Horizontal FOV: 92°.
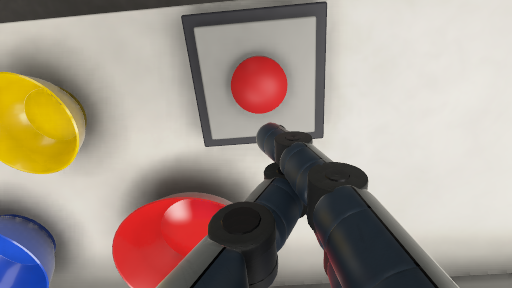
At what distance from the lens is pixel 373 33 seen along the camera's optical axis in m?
0.237

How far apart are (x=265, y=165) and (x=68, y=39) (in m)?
0.235

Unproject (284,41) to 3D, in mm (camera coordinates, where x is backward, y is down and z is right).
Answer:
(-206, -85, 24)

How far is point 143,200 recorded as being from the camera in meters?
0.316

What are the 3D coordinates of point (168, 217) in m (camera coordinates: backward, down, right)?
(-0.319, 0.094, -0.112)

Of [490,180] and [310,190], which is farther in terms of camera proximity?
[490,180]

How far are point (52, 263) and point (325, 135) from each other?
37.5cm

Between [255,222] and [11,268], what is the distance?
1.520 ft

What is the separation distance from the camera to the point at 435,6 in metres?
0.227

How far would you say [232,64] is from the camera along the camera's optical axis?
0.214m

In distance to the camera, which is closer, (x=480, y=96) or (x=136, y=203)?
(x=480, y=96)

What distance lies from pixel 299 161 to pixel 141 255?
30.6 centimetres

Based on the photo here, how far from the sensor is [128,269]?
0.298 meters

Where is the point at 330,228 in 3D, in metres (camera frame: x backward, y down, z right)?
(-0.062, 0.021, 0.018)

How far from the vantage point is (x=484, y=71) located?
0.250 metres

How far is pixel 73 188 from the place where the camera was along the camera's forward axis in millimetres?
309

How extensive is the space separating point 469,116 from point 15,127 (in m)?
0.480

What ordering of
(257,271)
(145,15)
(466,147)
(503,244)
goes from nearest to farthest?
(257,271)
(145,15)
(466,147)
(503,244)

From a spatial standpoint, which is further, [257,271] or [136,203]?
[136,203]

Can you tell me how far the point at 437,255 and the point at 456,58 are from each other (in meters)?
0.271

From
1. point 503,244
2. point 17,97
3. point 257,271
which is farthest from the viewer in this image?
point 503,244

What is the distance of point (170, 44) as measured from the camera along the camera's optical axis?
0.791 ft

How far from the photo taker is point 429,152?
0.943 feet
